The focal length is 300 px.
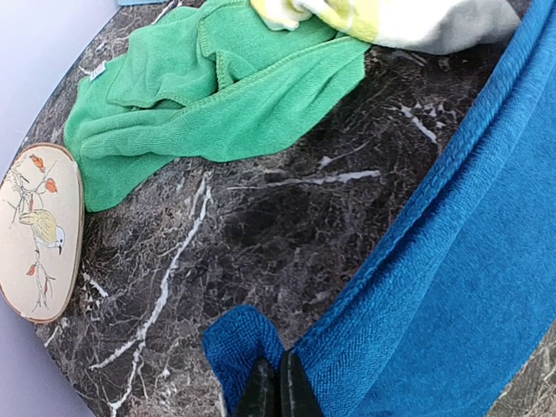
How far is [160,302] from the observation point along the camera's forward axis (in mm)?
230

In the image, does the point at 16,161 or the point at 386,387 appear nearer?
the point at 386,387

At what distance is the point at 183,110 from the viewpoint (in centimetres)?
19.3

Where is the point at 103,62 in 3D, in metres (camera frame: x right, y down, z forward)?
(-0.184, -0.162, 0.266)

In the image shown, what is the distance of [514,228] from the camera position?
15.9cm

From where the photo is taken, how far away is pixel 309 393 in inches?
2.68

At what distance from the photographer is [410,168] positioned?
20.4cm

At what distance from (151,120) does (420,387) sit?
0.288 m

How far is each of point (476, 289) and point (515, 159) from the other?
97 mm

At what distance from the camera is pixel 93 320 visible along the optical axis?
24.3 centimetres

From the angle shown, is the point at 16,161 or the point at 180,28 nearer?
the point at 180,28

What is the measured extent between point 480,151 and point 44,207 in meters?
0.401

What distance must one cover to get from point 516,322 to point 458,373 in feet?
0.185

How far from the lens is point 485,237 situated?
168 mm

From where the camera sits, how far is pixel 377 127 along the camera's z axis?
213 mm

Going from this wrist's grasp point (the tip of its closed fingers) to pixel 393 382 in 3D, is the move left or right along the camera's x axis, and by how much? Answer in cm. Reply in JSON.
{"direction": "right", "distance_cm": 8.3}

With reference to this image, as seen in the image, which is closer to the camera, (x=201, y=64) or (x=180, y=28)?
(x=201, y=64)

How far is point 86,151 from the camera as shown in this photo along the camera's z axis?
0.799 ft

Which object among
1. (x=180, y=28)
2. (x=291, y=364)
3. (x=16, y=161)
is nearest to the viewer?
(x=291, y=364)

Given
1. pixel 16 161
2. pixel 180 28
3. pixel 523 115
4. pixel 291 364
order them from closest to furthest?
pixel 291 364
pixel 523 115
pixel 180 28
pixel 16 161

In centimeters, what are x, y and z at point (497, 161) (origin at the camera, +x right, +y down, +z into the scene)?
(15.1, -3.2, 15.7)

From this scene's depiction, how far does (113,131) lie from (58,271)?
15.3 centimetres

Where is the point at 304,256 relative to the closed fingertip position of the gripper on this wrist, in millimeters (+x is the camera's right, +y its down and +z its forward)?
(22, -20, 120)

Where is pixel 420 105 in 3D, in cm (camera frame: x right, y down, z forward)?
(12.0, -8.3, 20.8)

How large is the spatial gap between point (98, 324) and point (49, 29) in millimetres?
369

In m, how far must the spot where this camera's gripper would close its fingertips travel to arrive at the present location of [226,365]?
0.019

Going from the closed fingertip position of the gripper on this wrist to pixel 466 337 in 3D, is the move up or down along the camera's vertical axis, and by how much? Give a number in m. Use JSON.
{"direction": "down", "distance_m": 0.036}
